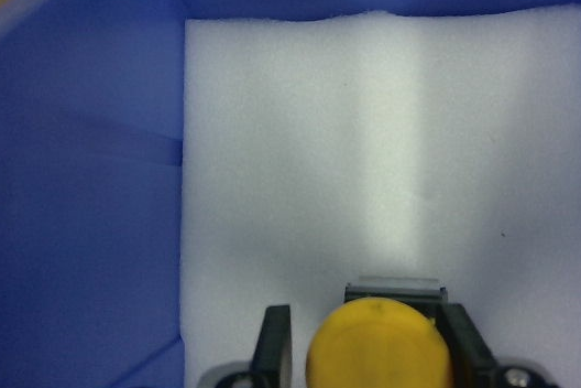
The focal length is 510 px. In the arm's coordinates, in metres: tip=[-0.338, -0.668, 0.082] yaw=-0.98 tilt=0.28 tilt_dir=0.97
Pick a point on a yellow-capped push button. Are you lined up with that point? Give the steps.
Yellow-capped push button: pixel (379, 358)
Going straight down, the gripper lands at: (364, 337)
Error right in the picture ~ 0.005 m
Error up in the picture ~ -0.005 m
Picture right, in the arm's axes = (cos(yaw), sin(yaw)) = (cos(-0.98), sin(-0.98)) = (0.557, -0.830)
Picture up, in the arm's axes = (-sin(yaw), cos(yaw)) = (0.830, 0.557)
Move = error right * picture right + error up * picture up = 0.005 * (0.557, -0.830) + (-0.005) * (0.830, 0.557) = (-0.001, -0.007) m
Goal = tip + move = (-0.338, -0.668) + (-0.001, -0.007) = (-0.339, -0.675) m
Length of the move = sqrt((-0.001)**2 + (-0.007)**2) = 0.007 m
Lined up (within 0.02 m)? 0.007 < 0.02, so yes
